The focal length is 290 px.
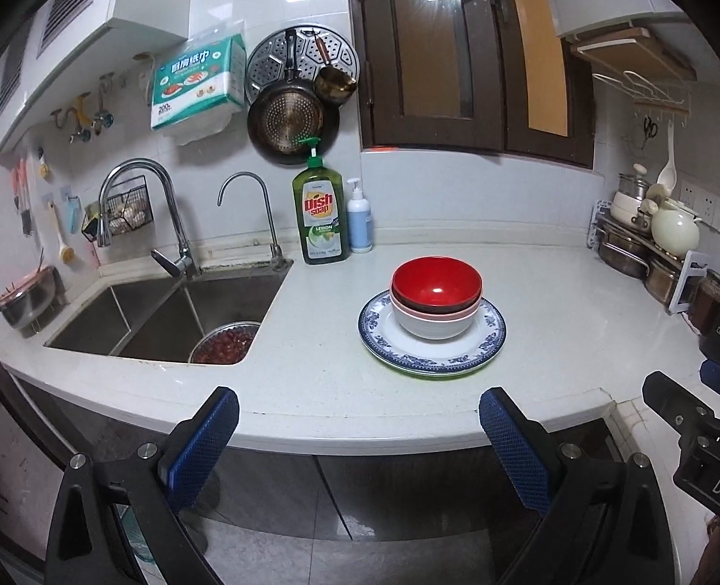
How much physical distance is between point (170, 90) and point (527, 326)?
2.918 feet

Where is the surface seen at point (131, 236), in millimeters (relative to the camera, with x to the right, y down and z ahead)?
(-770, -199, 752)

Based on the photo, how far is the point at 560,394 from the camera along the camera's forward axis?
293 mm

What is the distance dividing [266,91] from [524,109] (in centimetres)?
68.3

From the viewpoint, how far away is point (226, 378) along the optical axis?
365 millimetres

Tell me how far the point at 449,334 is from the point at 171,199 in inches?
27.79

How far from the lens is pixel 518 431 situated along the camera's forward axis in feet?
0.24

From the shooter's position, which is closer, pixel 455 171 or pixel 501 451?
pixel 501 451

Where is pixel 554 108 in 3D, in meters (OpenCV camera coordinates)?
(0.579, -0.562, 0.599)

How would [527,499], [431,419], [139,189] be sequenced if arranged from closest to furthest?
[527,499]
[431,419]
[139,189]

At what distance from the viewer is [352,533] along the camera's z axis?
1.920ft

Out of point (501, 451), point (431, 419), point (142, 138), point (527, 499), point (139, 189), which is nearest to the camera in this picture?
point (527, 499)

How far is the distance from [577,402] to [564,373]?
54mm

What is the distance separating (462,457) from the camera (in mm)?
305

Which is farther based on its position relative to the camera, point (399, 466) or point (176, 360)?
point (176, 360)

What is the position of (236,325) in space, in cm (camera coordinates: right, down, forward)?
(-32.7, 8.5, 72.5)

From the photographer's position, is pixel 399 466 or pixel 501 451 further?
pixel 399 466

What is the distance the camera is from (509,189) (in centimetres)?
67.1

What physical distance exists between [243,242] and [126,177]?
481mm

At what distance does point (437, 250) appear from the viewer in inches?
27.53

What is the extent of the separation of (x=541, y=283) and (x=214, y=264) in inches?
32.70

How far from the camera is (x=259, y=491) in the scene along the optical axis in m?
0.41

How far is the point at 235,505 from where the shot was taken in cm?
49.8
